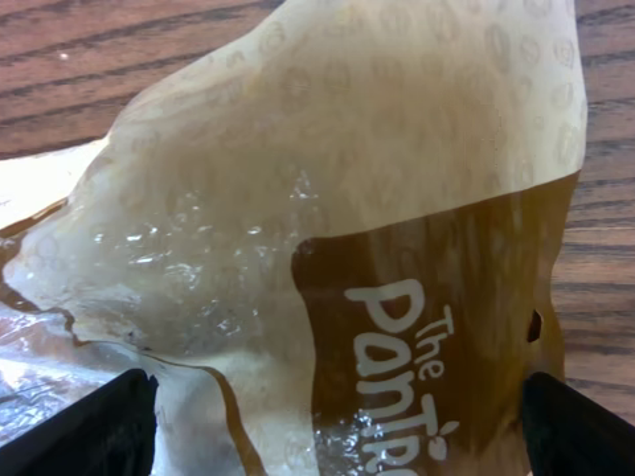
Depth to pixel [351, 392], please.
~8.7 cm
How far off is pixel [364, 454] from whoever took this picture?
~8.8 cm
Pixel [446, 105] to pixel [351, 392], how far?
~5.9 cm
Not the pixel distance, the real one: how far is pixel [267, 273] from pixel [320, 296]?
~1.2 cm
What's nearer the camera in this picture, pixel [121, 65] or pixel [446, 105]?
pixel [446, 105]
